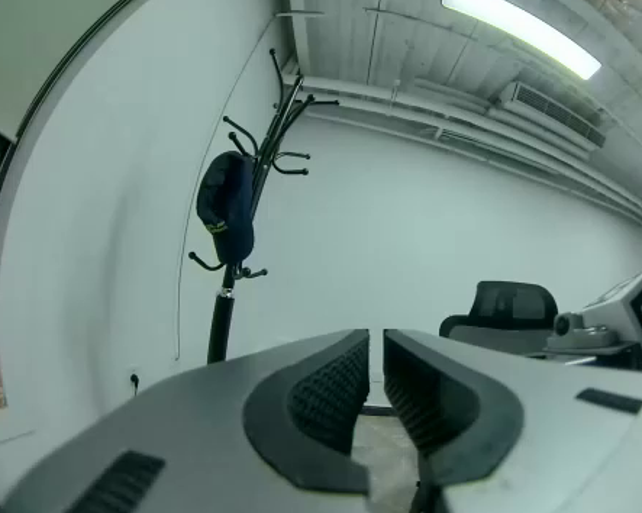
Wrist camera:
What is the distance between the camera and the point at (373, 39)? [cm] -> I'd estimate 116.5 cm.
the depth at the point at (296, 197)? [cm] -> About 185.5 cm.
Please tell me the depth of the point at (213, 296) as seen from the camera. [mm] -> I'd say 1588 mm.
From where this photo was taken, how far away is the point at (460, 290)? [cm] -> Approximately 164.6 cm.
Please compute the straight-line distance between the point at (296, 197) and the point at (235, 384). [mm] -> Approximately 1876 mm.
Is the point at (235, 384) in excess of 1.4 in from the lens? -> Yep.
